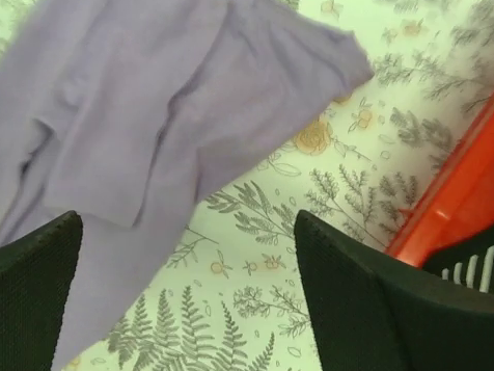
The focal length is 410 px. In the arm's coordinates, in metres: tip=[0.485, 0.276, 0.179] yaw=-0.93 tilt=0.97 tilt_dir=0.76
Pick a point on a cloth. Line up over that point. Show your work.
Cloth: at (207, 74)
Where the gripper would land: (228, 212)
Gap right in the picture ≈ -0.015 m
Gap up in the picture ≈ 0.109 m
Picture right, in the arm's axes = (cos(yaw), sin(yaw)) = (cos(-0.93), sin(-0.93)) = (0.598, -0.802)
Picture up, in the arm's axes = (-sin(yaw), cos(yaw)) = (0.802, 0.598)
Move = gap right * picture right + gap up * picture up = -0.015 * (0.598, -0.802) + 0.109 * (0.802, 0.598) = (0.078, 0.077) m
New position = tip + move = (0.485, 0.276) + (0.078, 0.077) = (0.563, 0.353) m
Length of the move = sqrt(0.078^2 + 0.077^2) = 0.110 m
Lined up to begin with (within 0.02 m)? 0.110 >= 0.02, so no
